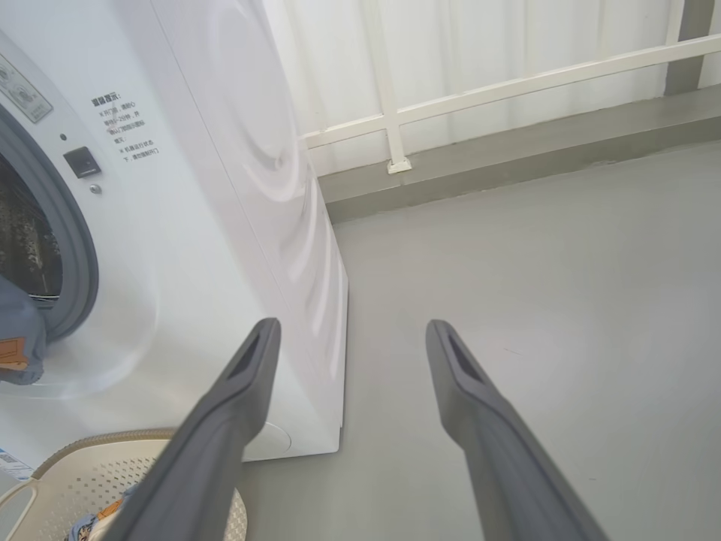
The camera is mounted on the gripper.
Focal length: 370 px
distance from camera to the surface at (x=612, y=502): 41 cm
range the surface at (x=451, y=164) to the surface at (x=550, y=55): 39 cm
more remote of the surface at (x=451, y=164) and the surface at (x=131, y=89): The surface at (x=451, y=164)
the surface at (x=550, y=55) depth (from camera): 109 cm
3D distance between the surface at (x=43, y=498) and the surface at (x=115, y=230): 42 cm
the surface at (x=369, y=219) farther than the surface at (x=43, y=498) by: 71 cm
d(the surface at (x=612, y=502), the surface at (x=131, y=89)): 62 cm
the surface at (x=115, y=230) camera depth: 33 cm
